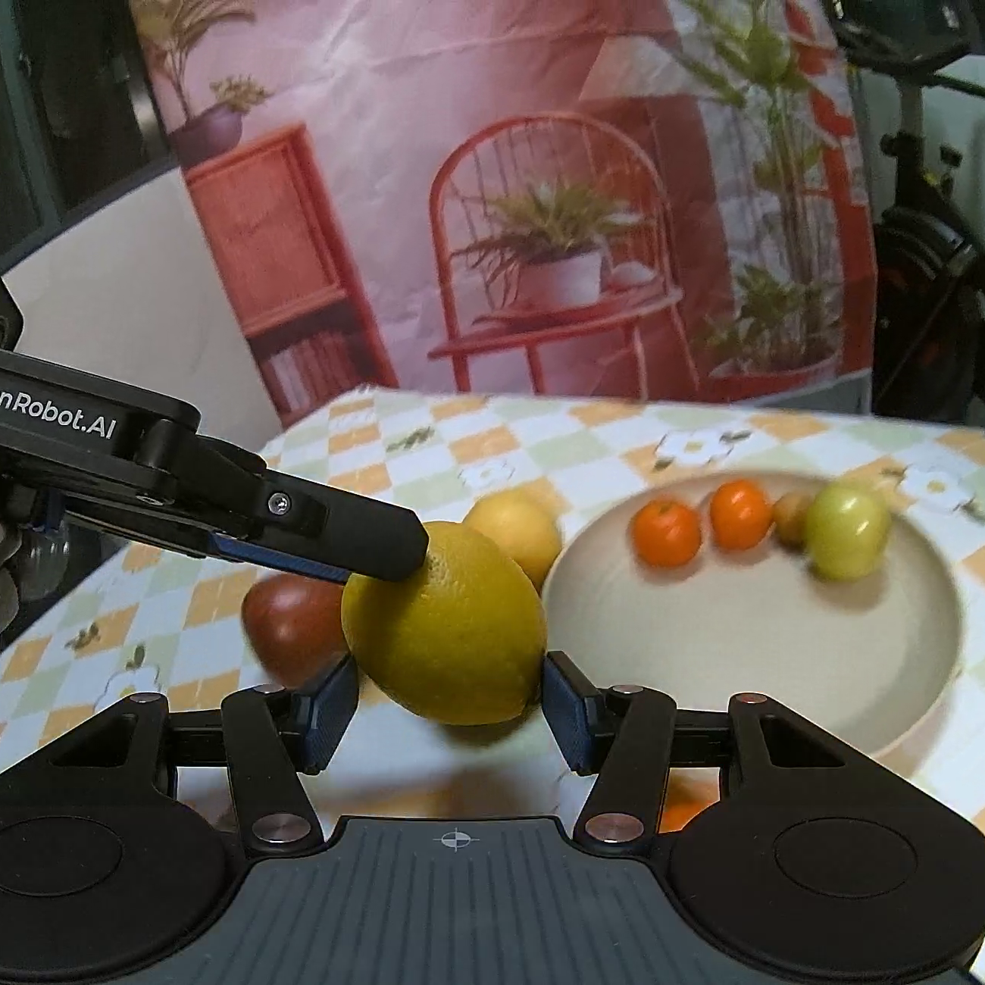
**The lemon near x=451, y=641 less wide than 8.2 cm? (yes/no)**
yes

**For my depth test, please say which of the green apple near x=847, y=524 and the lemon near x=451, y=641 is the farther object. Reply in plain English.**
Out of the green apple near x=847, y=524 and the lemon near x=451, y=641, the one further from the camera is the green apple.

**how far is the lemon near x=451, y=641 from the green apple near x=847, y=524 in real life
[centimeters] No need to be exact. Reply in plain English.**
A straight line from the green apple near x=847, y=524 to the lemon near x=451, y=641 would be 19 cm long.

